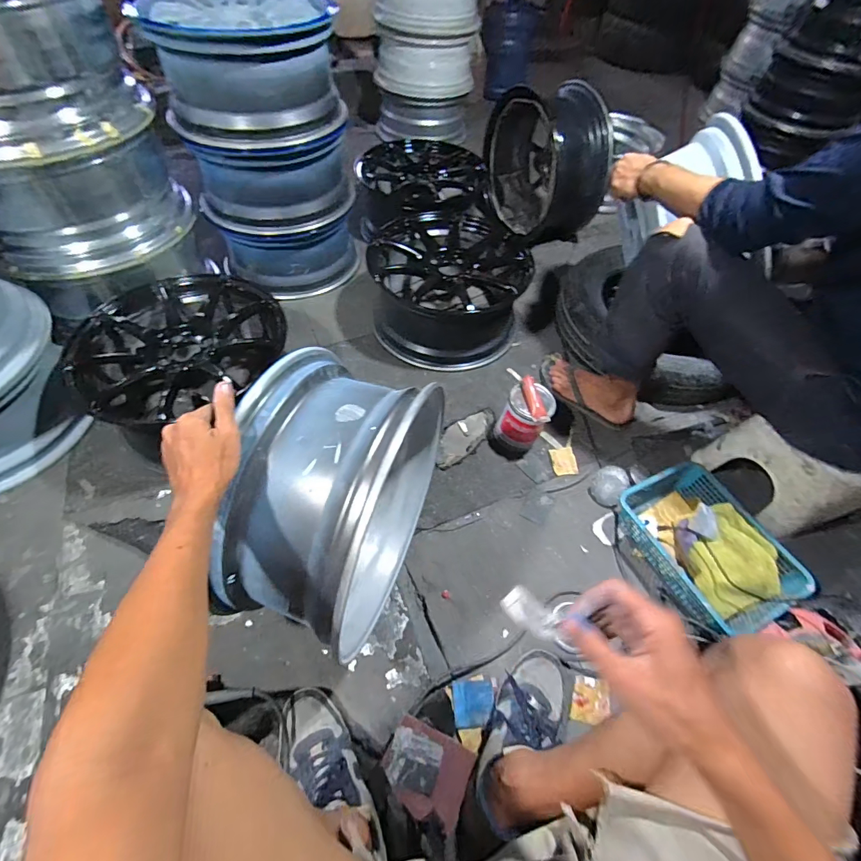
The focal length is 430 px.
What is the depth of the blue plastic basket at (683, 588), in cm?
86.8
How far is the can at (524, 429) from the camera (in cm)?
98.5
